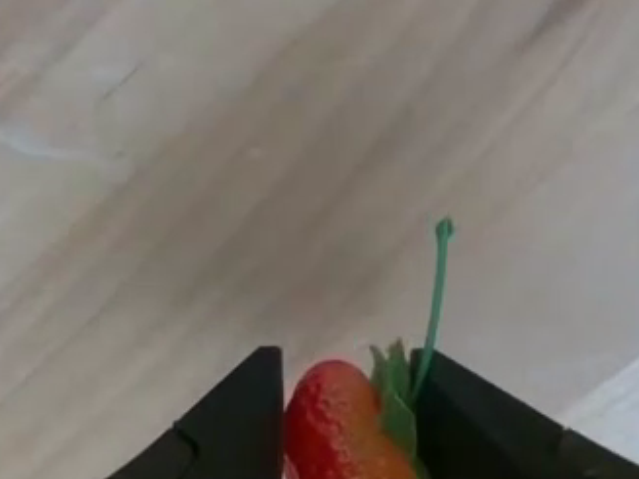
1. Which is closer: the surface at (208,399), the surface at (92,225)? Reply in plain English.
Between the surface at (208,399) and the surface at (92,225), the lens is nearest to the surface at (208,399).
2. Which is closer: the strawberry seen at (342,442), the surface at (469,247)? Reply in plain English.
Between the strawberry seen at (342,442) and the surface at (469,247), the lens is nearest to the strawberry seen at (342,442).
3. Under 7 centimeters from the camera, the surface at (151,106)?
No
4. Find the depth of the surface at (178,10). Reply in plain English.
The surface at (178,10) is at a depth of 9.7 centimeters.
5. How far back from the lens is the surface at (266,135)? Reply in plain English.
The camera is separated from the surface at (266,135) by 10.5 centimeters.
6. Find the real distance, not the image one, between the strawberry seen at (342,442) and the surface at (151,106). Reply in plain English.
The distance separating the strawberry seen at (342,442) and the surface at (151,106) is roughly 6.0 centimeters.
